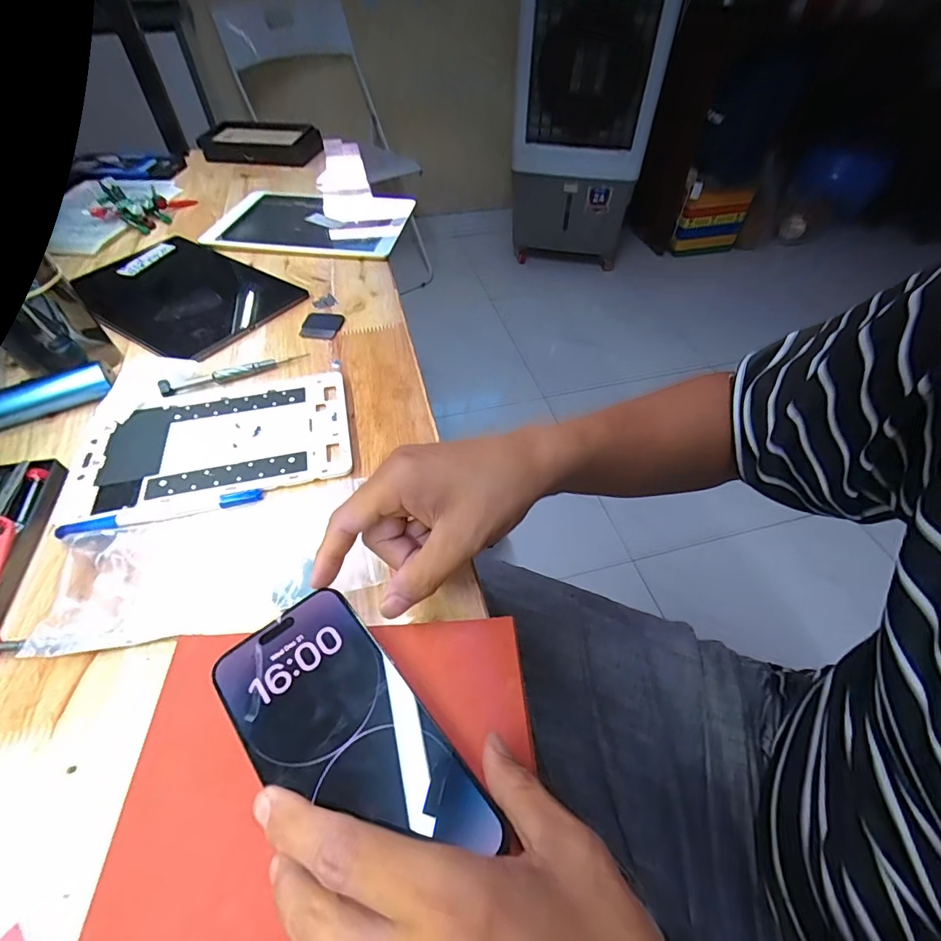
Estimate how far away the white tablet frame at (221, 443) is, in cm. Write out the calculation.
Edge pixels: (70, 464), (349, 421)
Real size across the view: about 22.8 cm
Size in the image = sqrt((349 - 70)^2 + (464 - 421)^2) = 282 px
Focal length: about 460 px
Distance = focal length * real size / size in the image = 460 * 22.8 / 282 = 37.2 cm
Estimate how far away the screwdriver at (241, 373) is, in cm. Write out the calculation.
Edge pixels: (157, 385), (306, 356)
Real size across the view: about 13.9 cm
Size in the image = sqrt((306 - 157)^2 + (385 - 356)^2) = 152 px
Distance = focal length * real size / size in the image = 460 * 13.9 / 152 = 42.1 cm
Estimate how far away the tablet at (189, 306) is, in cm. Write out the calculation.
Edge pixels: (72, 281), (307, 297)
Real size across the view: about 25.8 cm
Size in the image = sqrt((307 - 72)^2 + (297 - 281)^2) = 236 px
Distance = focal length * real size / size in the image = 460 * 25.8 / 236 = 50.3 cm
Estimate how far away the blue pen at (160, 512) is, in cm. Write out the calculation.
Edge pixels: (54, 533), (264, 492)
Real size across the view: about 14.9 cm
Size in the image = sqrt((264 - 54)^2 + (533 - 492)^2) = 214 px
Distance = focal length * real size / size in the image = 460 * 14.9 / 214 = 32.0 cm
